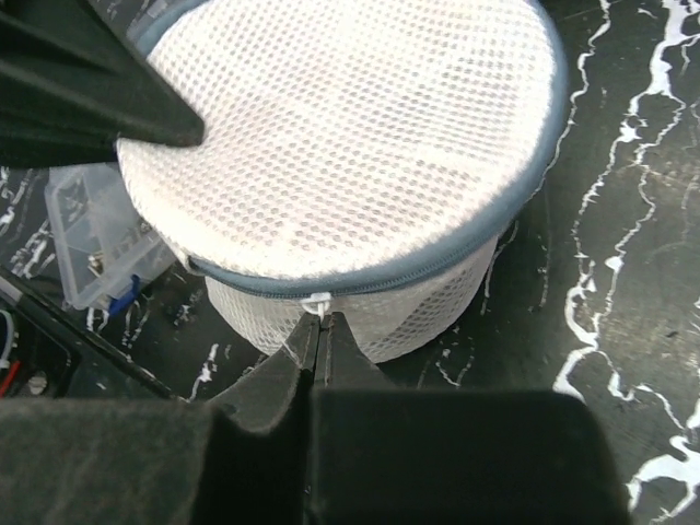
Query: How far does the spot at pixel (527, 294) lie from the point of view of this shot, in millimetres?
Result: 243 millimetres
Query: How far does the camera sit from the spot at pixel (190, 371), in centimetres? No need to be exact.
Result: 33 centimetres
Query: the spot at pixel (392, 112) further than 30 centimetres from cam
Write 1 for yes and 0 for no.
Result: 0
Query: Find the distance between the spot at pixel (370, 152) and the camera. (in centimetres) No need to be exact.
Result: 16 centimetres
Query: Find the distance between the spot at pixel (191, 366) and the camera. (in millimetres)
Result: 329 millimetres
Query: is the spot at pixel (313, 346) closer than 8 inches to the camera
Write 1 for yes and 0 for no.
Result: 1
